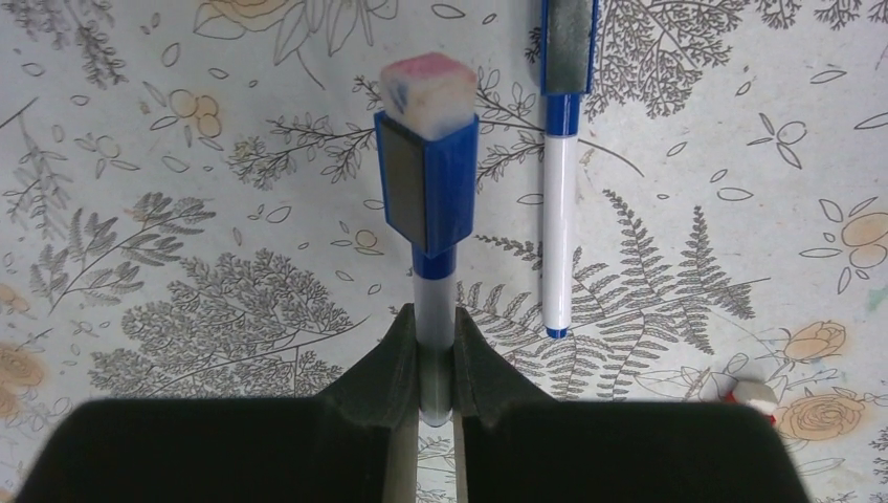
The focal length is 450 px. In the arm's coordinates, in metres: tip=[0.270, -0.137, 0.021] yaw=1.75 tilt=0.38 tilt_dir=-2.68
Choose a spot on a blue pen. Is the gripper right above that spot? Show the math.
Blue pen: pixel (559, 65)
Spot straight below the gripper: (445, 285)
Error right in the picture ≈ 0.030 m
Error up in the picture ≈ 0.077 m
Picture right, in the arm's axes = (cos(yaw), sin(yaw)) = (cos(1.75), sin(1.75)) = (-0.178, 0.984)
Picture up, in the arm's axes = (-sin(yaw), cos(yaw)) = (-0.984, -0.178)
Move = error right · picture right + error up · picture up = 0.030 · (-0.178, 0.984) + 0.077 · (-0.984, -0.178) = (-0.081, 0.016) m
Target = tip + move = (0.270, -0.137) + (-0.081, 0.016) = (0.189, -0.121) m
Length of the move = √((-0.081)² + 0.016²) = 0.083 m
Lined up (within 0.02 m)? 0.083 ≥ 0.02, so no
